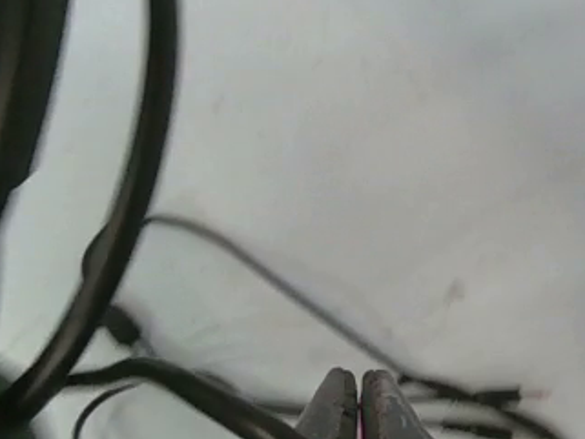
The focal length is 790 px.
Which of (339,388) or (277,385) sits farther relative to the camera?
(277,385)

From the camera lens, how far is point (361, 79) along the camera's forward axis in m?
0.453

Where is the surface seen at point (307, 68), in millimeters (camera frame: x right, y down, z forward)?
(10, -85, 459)

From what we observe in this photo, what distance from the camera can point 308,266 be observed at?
409 mm

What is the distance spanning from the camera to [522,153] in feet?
1.398

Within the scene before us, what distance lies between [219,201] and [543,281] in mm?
176

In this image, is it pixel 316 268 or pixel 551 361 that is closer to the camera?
pixel 551 361

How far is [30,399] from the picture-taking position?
0.135m

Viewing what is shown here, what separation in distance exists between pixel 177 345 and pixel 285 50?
182mm

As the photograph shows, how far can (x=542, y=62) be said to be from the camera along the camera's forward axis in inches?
17.68

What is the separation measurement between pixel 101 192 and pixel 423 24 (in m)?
0.207

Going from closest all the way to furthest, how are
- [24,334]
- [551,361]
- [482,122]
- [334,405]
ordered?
[334,405] < [551,361] < [24,334] < [482,122]

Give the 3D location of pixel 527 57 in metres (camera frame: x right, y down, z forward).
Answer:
(0.136, -0.093, 0.451)

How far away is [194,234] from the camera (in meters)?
0.422

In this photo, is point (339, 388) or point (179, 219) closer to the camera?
point (339, 388)

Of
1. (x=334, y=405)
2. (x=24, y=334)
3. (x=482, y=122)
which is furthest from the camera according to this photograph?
(x=482, y=122)

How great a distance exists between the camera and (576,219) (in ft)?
1.339

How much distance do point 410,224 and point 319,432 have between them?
1.037 ft

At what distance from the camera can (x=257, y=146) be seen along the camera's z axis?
44.0 centimetres

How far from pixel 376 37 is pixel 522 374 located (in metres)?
0.212

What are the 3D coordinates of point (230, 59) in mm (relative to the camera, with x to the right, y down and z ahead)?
(-34, -91, 465)

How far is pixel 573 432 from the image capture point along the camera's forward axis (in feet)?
1.192

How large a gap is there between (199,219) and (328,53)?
0.124 metres
